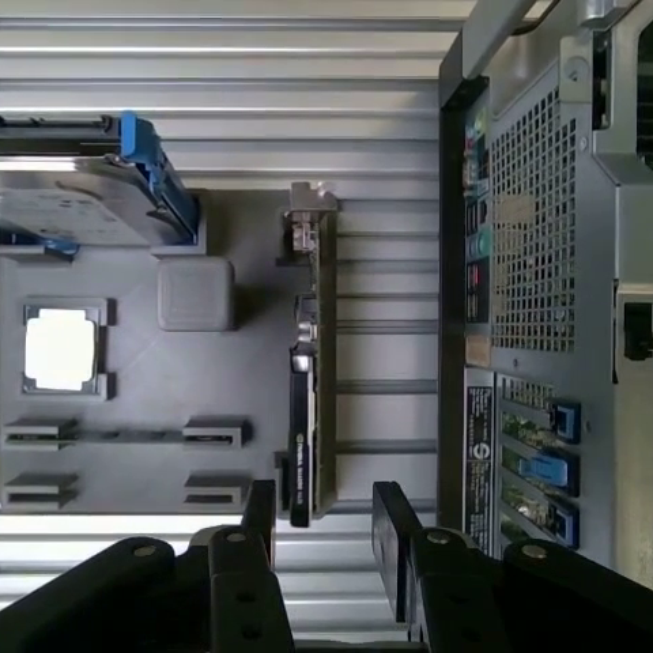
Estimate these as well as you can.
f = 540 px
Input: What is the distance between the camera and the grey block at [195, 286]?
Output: 20.6 cm
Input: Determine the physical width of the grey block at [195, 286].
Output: 2.8 cm
